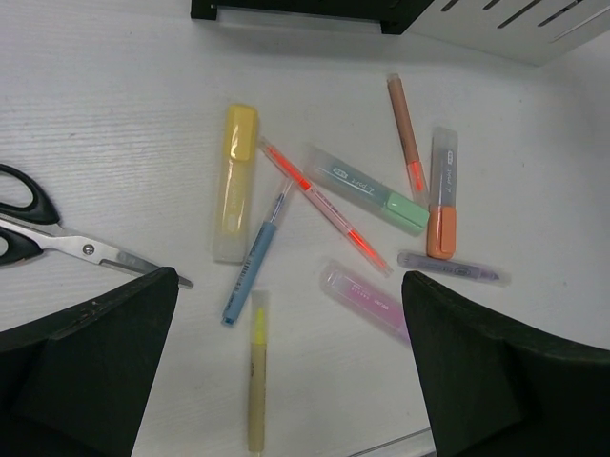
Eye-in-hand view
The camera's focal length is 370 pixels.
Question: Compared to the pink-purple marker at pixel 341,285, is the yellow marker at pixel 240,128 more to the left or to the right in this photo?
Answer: Left

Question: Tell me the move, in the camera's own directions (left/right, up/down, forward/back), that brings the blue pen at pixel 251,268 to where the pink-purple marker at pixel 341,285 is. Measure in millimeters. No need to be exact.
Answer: Right: 68 millimetres, down: 15 millimetres, forward: 22 millimetres

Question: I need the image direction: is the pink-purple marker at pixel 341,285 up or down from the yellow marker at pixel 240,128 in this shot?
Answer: Down

